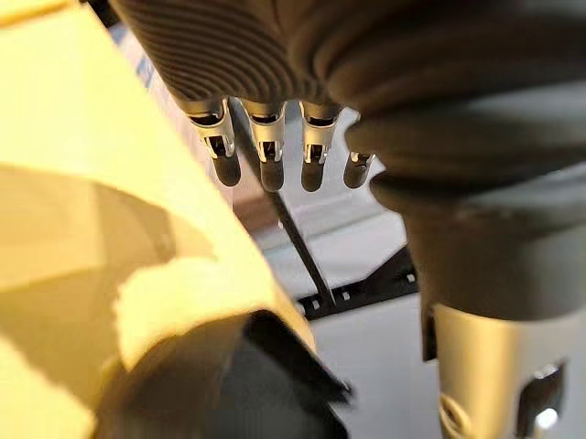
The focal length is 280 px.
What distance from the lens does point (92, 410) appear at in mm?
118

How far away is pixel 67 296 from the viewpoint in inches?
5.00

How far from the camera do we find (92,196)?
155mm

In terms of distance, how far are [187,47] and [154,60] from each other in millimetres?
15

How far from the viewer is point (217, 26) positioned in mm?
61

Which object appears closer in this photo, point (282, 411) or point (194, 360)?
point (194, 360)

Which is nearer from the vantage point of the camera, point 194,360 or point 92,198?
point 194,360

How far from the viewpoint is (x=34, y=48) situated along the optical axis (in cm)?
15.6

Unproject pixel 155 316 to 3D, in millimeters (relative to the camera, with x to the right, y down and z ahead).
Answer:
(-82, 50, 157)

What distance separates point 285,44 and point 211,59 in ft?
0.079

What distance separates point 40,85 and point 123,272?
11.4 centimetres

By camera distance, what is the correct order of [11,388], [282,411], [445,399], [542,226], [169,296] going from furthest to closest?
[169,296] > [282,411] > [11,388] > [445,399] > [542,226]

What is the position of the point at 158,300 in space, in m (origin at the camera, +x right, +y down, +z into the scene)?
(-0.083, 0.043, 0.163)

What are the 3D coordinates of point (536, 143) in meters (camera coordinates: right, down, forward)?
(0.033, -0.012, 0.039)

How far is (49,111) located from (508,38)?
0.207 meters

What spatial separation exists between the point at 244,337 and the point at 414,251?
99mm

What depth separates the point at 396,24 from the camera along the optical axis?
0.042 metres

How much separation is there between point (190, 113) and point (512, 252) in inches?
4.62

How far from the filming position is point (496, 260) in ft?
0.151

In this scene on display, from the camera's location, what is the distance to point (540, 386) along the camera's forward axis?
5.4 centimetres

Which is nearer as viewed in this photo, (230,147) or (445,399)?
(445,399)

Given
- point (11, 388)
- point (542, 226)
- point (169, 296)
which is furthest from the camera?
point (169, 296)

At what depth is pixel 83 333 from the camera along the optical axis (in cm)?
12.7
